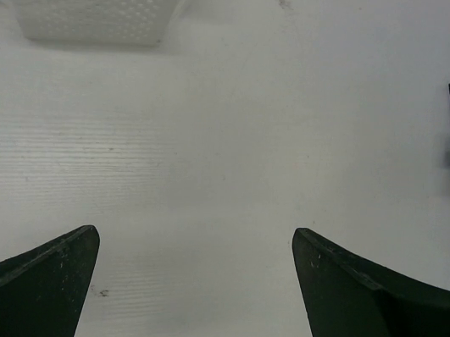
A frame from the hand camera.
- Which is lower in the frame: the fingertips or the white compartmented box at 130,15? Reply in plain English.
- In the frame, the fingertips appear lower than the white compartmented box at 130,15.
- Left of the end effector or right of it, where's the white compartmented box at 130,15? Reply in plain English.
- The white compartmented box at 130,15? left.
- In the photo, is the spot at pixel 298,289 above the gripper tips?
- No.
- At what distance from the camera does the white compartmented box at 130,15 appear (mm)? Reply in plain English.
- Approximately 257 mm.
